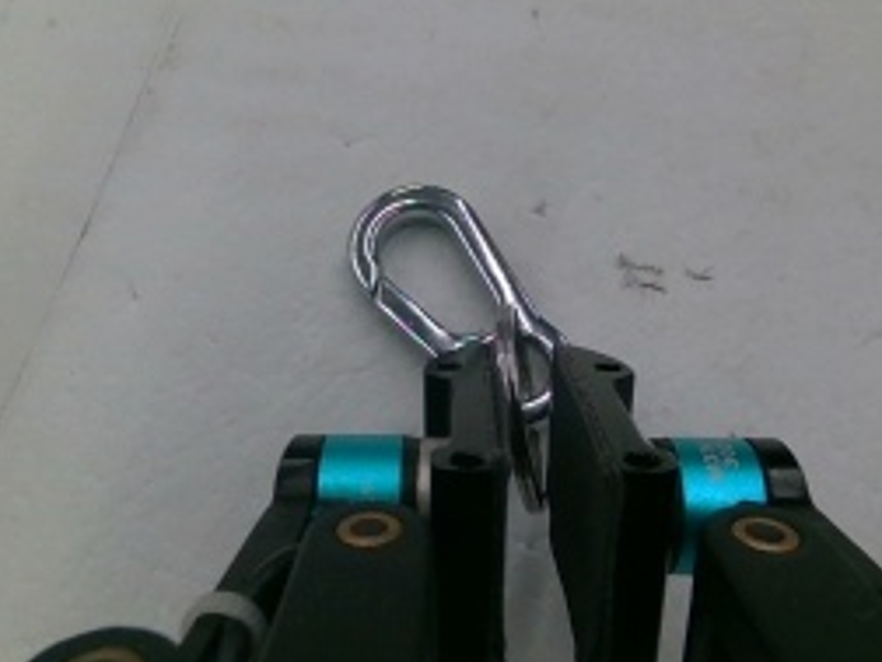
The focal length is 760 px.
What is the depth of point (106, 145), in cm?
14.4
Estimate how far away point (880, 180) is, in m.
0.131
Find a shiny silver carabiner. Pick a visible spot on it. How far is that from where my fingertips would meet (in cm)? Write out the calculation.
Where the fingertips would meet: pixel (513, 425), depth ≈ 11.4 cm
Shiny silver carabiner: pixel (428, 208), depth ≈ 13.3 cm
Ahead = object depth - fingertip depth = 13.3 - 11.4 = 1.9 cm
Right of the fingertips ≈ -1.3 cm
Down from the fingertips ≈ -3.7 cm
Distance = √(ahead² + right² + down²) = √(1.9² + (-1.3)² + (-3.7)²) = 4.4 cm
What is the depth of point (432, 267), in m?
0.133
